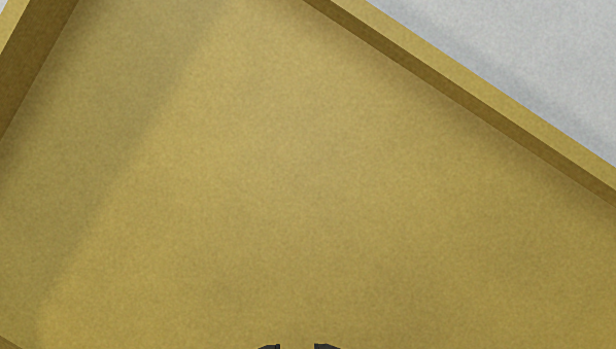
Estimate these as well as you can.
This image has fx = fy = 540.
the tray near column 275, row 208 depth: 18.0 centimeters
the spot at column 457, row 260 depth: 18.3 centimeters
the spot at column 434, row 210 depth: 18.1 centimeters
the spot at column 292, row 333 depth: 18.6 centimeters
the spot at column 398, row 315 depth: 18.5 centimeters
